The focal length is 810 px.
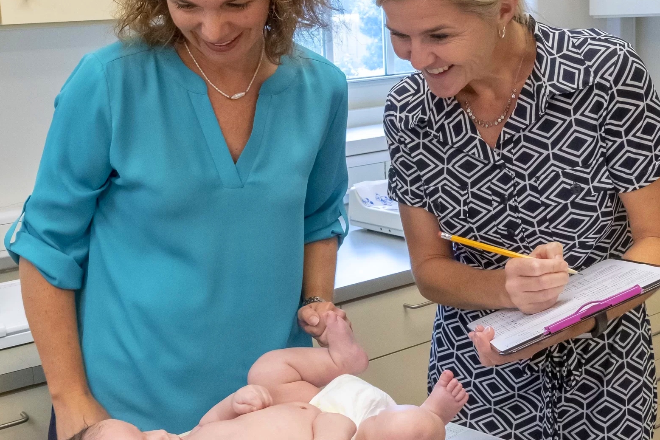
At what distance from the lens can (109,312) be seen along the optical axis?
4.19 ft

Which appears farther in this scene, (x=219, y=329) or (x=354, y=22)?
(x=354, y=22)

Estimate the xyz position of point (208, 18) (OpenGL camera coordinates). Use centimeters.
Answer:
(-17, 28, -111)

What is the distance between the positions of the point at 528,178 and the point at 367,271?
2.68 ft

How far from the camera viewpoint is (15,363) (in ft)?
5.34

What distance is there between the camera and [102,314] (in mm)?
1285

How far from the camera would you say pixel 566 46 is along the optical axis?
4.39 ft

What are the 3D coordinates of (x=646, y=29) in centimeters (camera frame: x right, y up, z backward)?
(128, 78, -329)

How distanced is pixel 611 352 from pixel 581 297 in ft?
0.96

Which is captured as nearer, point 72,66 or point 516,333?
point 516,333

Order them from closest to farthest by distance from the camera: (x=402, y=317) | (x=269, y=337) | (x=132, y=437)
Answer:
(x=132, y=437) → (x=269, y=337) → (x=402, y=317)

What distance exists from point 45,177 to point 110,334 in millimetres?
272

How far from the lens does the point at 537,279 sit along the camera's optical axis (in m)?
1.19

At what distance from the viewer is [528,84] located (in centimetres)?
133

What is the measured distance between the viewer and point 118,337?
128 cm

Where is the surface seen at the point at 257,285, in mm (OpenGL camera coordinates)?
(-115, -104, -1281)

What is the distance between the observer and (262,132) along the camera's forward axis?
1290mm

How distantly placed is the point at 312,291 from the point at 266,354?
0.62 ft

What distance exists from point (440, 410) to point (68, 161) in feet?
2.13

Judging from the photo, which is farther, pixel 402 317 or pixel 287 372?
pixel 402 317

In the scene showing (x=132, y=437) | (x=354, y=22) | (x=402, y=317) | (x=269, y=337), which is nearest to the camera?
(x=132, y=437)

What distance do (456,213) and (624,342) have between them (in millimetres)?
370

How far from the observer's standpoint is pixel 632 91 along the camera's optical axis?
1.28 metres
